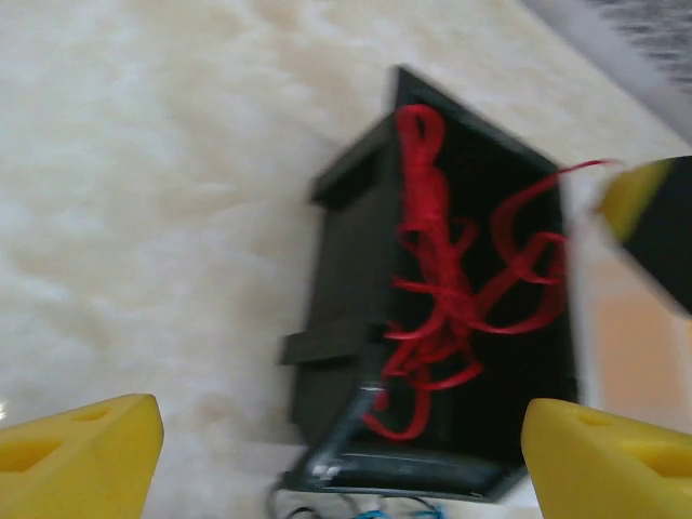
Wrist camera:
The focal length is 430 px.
1. How long is a straight line from the fingertips to the black plastic bin at (465, 456)?
(1) 13 cm
(2) 8 cm
(3) 34 cm
(4) 21 cm
(1) 13 cm
